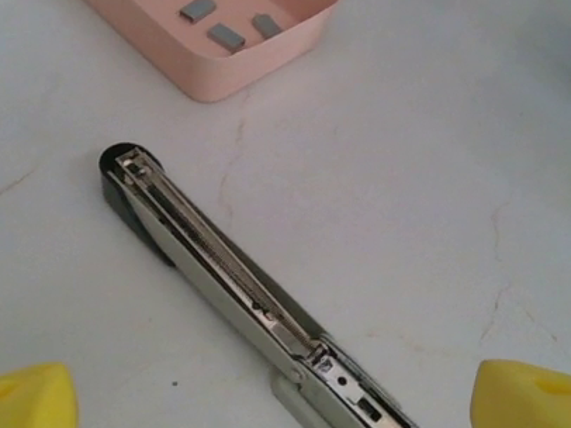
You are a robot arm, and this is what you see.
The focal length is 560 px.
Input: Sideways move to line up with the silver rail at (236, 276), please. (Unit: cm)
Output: left 1.6
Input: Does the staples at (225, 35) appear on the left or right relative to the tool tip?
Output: left
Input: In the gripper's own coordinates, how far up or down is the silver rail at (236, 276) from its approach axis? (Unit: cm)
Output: down 7.6
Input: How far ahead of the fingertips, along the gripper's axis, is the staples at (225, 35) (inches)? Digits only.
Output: 12.4
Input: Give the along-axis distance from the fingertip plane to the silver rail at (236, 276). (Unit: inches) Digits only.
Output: 5.6
